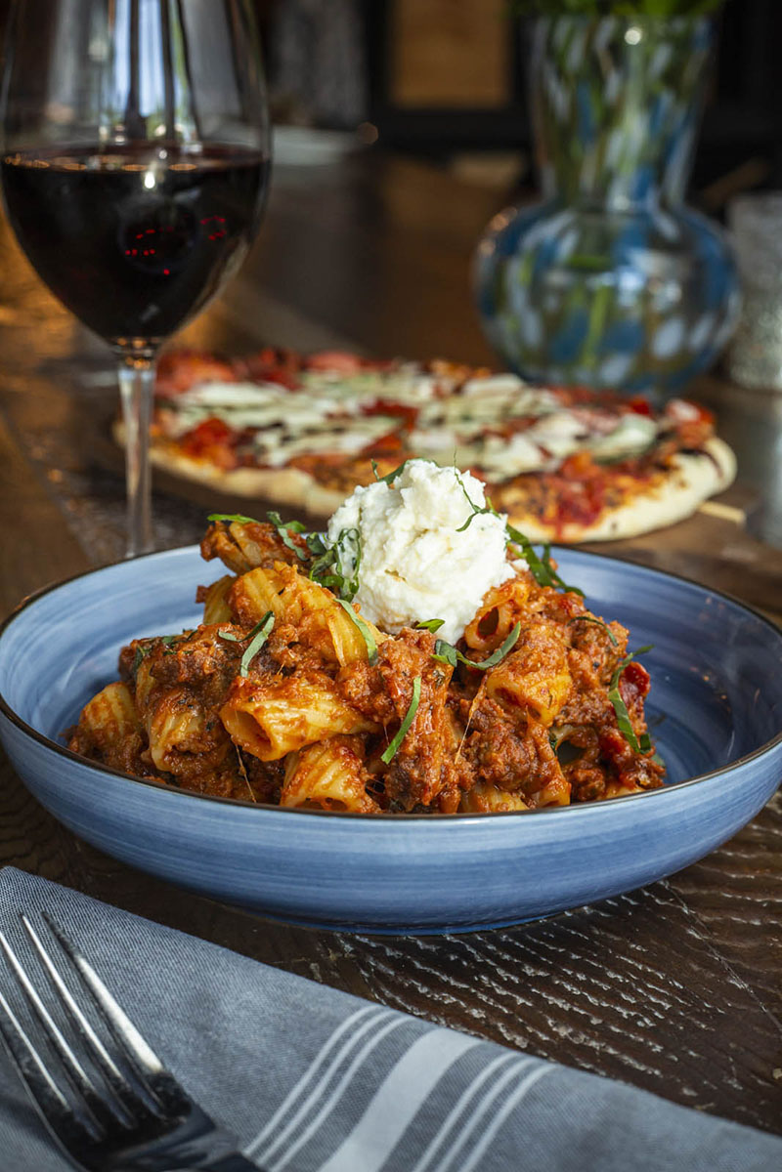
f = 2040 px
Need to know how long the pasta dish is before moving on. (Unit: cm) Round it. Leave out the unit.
16
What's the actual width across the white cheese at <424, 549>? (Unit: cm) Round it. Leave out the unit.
5
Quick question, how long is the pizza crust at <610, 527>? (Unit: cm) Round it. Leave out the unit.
27
